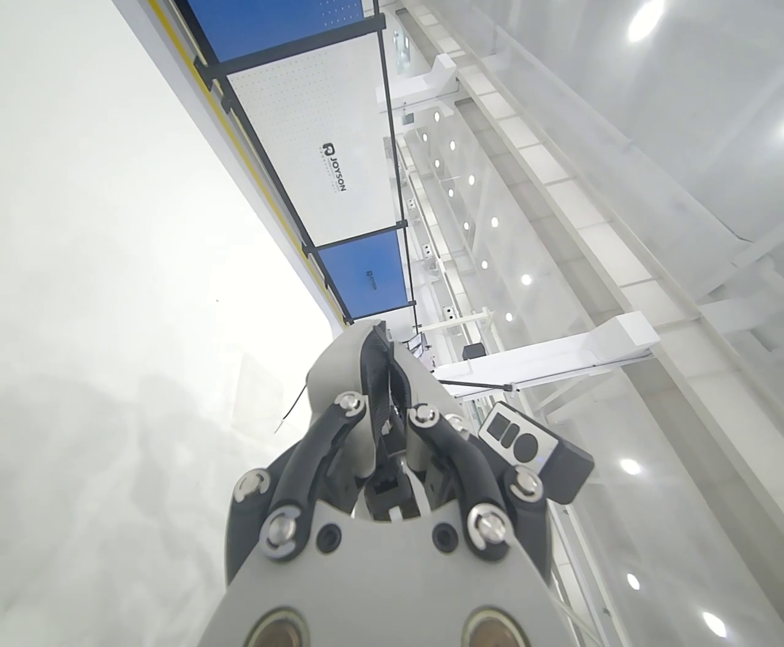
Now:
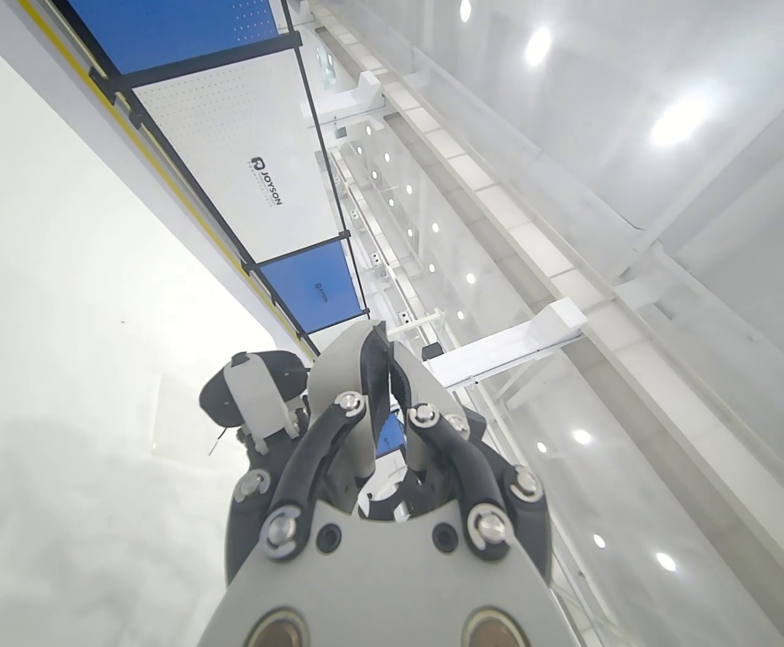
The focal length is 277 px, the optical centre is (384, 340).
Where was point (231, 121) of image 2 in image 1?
[307, 106]
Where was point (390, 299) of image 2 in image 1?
[436, 293]
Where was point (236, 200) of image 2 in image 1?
[303, 184]
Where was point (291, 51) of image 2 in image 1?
[374, 35]
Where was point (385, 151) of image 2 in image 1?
[451, 139]
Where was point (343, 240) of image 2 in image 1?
[399, 230]
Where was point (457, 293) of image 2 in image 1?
[509, 293]
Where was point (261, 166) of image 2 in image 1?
[331, 152]
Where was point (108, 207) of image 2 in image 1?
[209, 191]
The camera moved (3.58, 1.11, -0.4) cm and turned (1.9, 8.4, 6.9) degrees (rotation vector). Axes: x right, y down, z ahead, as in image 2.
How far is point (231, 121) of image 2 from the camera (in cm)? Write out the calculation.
Same point in image 1: (307, 106)
Lens distortion: small
Without the rotation = (307, 106) rotated by (-1.9, -8.4, -6.9) degrees = (235, 121)
Parallax in x = 235 - 231 = 4 px, too small to triangulate
Depth ≈ 167.6 cm
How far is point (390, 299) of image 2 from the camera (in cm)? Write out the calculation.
Same point in image 1: (436, 293)
Lens distortion: small
Without the rotation = (436, 293) rotated by (-1.9, -8.4, -6.9) degrees = (389, 300)
Parallax in x = 389 - 390 = -1 px, too small to triangulate
Depth ≈ 548.3 cm
